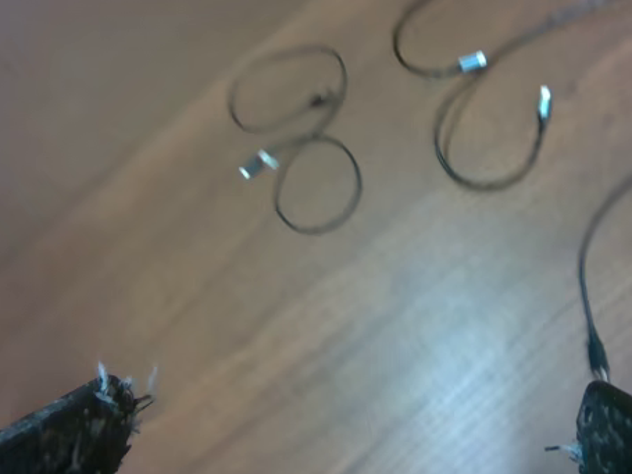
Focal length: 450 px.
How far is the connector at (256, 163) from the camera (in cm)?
60.4
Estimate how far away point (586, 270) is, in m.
0.42
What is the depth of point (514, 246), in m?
0.45
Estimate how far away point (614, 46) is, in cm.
47.3
